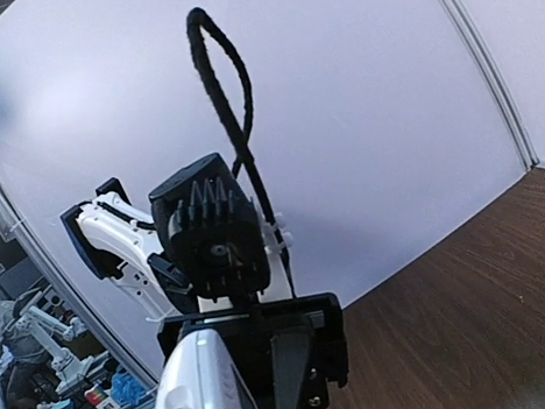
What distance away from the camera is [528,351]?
1.294 feet

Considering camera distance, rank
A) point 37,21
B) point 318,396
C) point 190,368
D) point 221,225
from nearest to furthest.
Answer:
point 190,368, point 221,225, point 318,396, point 37,21

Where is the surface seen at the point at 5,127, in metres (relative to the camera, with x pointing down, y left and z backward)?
(-0.169, 0.556, -0.687)

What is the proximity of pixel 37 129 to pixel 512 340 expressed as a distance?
35.16 inches

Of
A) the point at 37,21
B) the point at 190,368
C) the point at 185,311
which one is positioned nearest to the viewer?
the point at 190,368

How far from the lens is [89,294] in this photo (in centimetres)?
77.1

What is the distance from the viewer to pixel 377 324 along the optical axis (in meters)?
0.645

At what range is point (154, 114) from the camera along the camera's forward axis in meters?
0.713

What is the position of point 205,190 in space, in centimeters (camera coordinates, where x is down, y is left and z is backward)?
(-0.6, 2.7, -15.6)

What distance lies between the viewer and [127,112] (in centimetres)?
70.8

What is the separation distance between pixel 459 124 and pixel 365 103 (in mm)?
217

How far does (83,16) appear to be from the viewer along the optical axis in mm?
661

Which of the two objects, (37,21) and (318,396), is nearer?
(318,396)

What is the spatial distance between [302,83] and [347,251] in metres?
0.343

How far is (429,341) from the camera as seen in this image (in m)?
0.530

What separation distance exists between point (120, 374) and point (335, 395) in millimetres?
667

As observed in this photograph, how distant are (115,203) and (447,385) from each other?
47.2 cm

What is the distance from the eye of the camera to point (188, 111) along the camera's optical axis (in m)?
0.717

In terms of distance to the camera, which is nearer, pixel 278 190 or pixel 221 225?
pixel 221 225

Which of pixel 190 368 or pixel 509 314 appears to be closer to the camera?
pixel 190 368

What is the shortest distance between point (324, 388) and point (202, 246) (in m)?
0.108

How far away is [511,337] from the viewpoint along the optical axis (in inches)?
16.98

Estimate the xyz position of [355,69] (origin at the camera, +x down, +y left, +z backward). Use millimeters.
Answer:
(-263, -160, -727)
